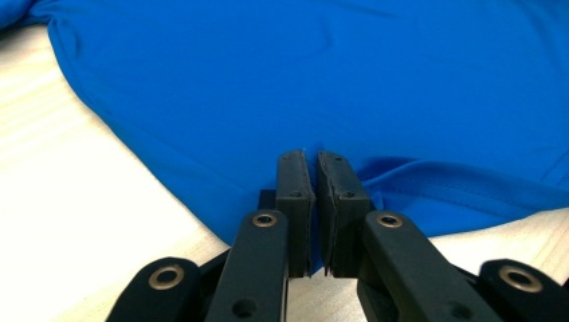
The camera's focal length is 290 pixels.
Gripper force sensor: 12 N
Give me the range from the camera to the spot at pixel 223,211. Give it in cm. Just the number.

10.4

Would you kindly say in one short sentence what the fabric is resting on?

The fabric is resting on a pale surface that looks like wood.

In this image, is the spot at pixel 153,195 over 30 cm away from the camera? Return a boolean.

False

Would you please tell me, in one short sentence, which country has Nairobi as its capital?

Nairobi is the capital of Kenya.

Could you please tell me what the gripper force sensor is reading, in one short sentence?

The gripper force sensor is reading 12 N.

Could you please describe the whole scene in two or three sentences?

A large piece of smooth blue fabric is spread over a pale, wood-look surface, with a fold near its lower right edge. A dark gripper reaches in from the bottom of the view, with its two jaws close together over the fabric's edge. The surface on the left is brightly lit.

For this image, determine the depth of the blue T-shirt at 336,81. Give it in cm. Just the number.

17.0

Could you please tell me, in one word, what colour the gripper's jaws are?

Black

